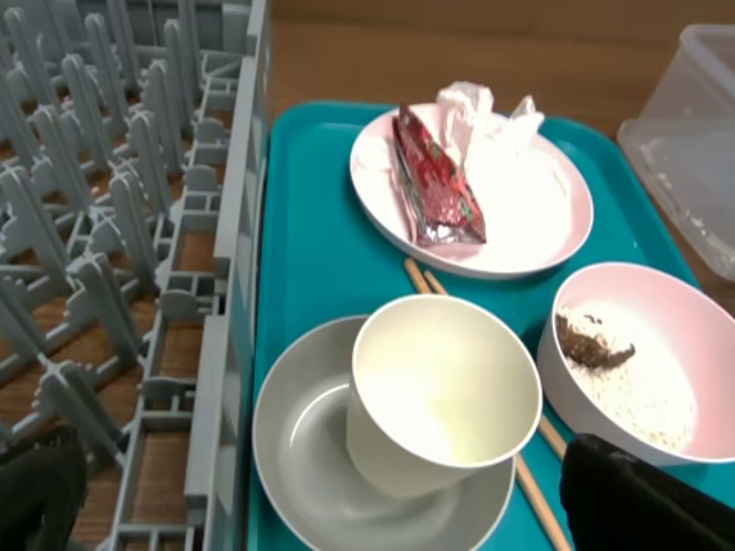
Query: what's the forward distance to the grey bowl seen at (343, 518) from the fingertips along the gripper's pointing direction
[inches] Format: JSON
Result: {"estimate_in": 3.7}
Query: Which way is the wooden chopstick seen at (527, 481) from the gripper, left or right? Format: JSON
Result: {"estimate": "right"}
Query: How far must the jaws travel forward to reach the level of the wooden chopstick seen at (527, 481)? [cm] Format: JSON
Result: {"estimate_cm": 11.6}
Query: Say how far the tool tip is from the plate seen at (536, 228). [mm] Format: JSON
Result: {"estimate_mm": 333}
